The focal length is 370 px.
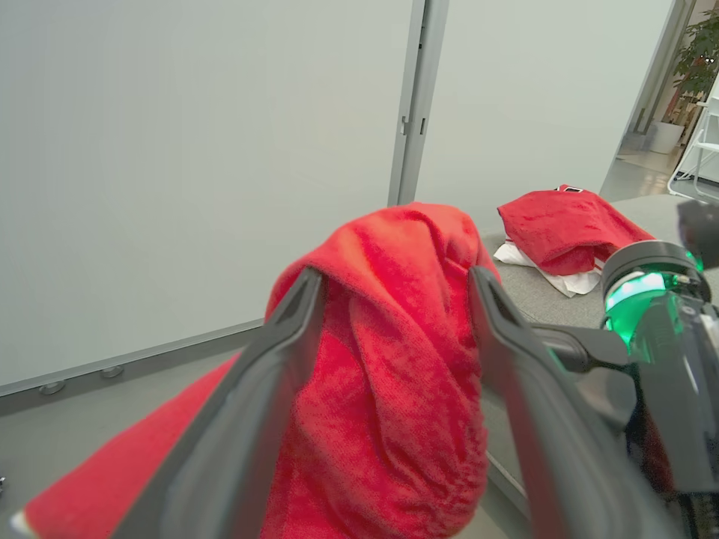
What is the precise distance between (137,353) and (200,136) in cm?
43.9

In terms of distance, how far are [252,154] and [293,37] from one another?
7.84 inches

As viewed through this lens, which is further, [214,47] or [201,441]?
[214,47]

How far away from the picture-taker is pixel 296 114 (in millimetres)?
669

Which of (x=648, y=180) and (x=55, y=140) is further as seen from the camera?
(x=648, y=180)

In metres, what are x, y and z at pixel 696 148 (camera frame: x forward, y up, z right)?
(2.629, 0.959, 2.636)

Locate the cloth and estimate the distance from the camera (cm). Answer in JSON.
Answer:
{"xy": [386, 358], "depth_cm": 10.3}

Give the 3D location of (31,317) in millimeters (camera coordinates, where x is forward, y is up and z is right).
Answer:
(612, -78, -539)

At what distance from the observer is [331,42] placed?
638 millimetres

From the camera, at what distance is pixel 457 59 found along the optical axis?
770 mm

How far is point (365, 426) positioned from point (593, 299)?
0.466m

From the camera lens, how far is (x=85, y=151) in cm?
54.8

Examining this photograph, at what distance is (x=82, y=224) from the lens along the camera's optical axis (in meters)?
0.588

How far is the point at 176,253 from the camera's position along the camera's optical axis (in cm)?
68.1

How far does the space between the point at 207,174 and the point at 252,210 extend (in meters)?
0.100

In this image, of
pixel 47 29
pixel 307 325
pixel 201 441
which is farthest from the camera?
pixel 47 29

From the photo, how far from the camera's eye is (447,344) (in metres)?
0.105

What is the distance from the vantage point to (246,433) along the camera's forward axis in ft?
0.221
